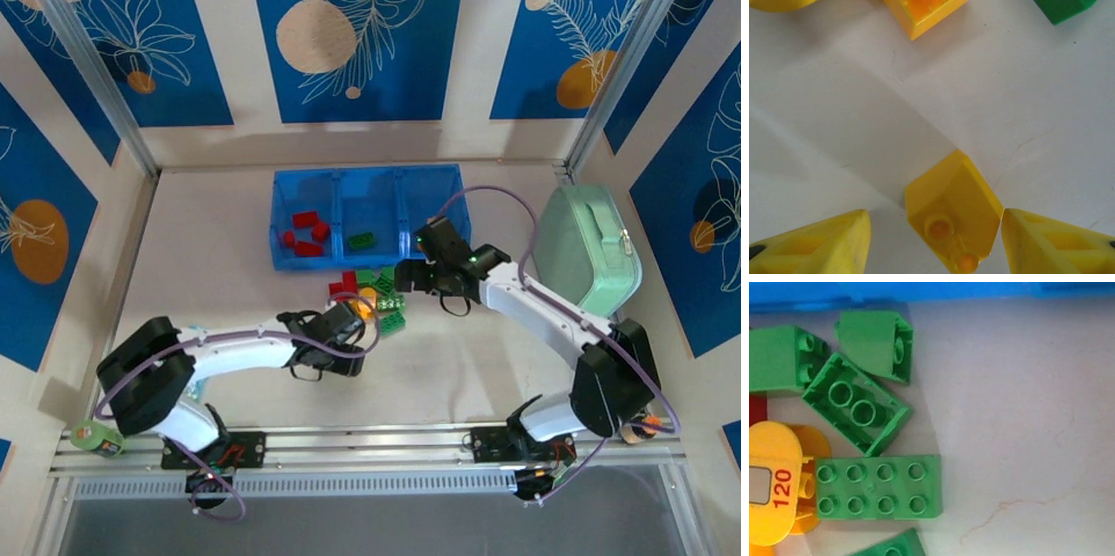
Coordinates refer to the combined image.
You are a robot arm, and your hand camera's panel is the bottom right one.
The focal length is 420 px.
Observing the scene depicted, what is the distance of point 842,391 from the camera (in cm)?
21.9

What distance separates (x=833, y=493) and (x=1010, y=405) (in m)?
0.101

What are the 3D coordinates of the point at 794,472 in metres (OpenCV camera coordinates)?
(-0.068, 0.026, 0.207)

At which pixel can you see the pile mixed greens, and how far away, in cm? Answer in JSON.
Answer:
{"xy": [877, 486], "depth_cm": 20.9}

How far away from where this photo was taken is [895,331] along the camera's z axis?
0.707 ft

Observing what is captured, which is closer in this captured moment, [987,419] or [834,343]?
[987,419]

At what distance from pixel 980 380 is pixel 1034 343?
0.033 metres

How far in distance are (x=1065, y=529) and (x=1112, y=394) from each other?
0.071 metres

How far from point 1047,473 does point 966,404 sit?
2.15 inches

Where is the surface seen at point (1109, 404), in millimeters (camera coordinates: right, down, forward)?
(87, -7, 204)

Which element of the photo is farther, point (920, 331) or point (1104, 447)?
point (920, 331)

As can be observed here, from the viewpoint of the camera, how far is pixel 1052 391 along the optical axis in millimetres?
211

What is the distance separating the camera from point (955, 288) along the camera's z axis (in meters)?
0.186

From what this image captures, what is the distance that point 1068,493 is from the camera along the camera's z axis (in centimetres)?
20.5

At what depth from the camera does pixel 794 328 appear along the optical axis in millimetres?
213

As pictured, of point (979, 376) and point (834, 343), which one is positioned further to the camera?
point (834, 343)

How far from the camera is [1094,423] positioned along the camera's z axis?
20.5 cm

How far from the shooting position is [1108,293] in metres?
0.184
